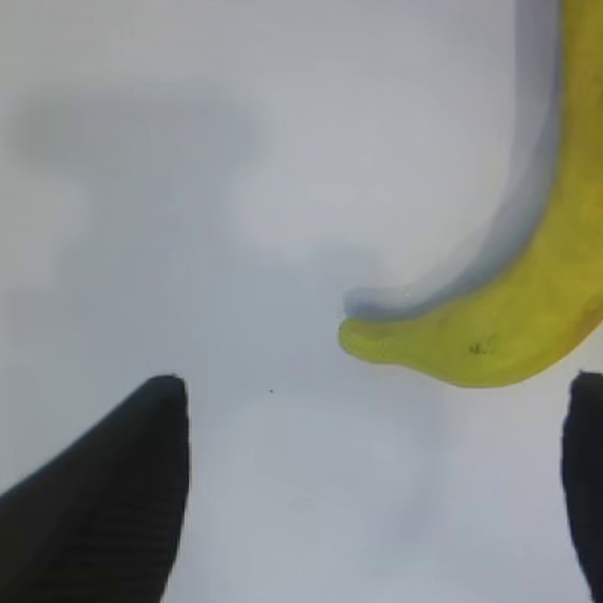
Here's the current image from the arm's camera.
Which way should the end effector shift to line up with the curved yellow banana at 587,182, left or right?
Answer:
Right
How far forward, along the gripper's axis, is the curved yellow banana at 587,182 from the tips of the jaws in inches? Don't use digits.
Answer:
Four inches
